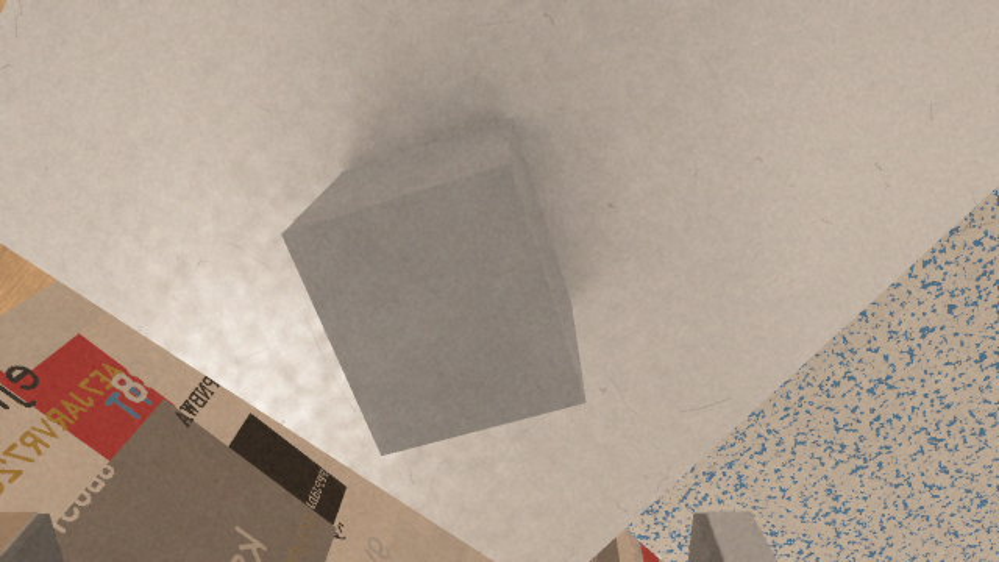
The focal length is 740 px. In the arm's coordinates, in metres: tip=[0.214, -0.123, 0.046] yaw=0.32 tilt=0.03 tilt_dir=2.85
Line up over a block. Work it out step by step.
Block: at (440, 289)
Going straight down, the gripper lands at: (439, 315)
Offset right in the image ~ 0.000 m
Offset up in the image ~ 0.007 m
Image right, in the arm's axes = (cos(yaw), sin(yaw)) = (cos(0.32), sin(0.32)) = (0.949, 0.315)
Image up, in the arm's axes = (-sin(yaw), cos(yaw)) = (-0.315, 0.949)
Move = offset right * image right + offset up * image up = 0.000 * (0.949, 0.315) + 0.007 * (-0.315, 0.949) = (-0.002, 0.007) m
Goal = tip + move = (0.214, -0.123) + (-0.002, 0.007) = (0.212, -0.116) m
Distance to move = sqrt((-0.002)**2 + 0.007**2) = 0.007 m
Already lined up (within 0.02 m)? 0.007 < 0.02, so yes
